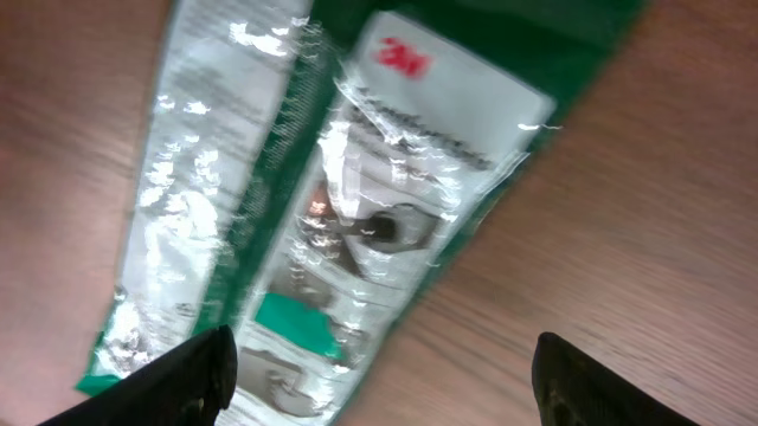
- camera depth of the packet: 0.146 m
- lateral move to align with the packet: Left 0.007 m
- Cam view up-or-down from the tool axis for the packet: Up
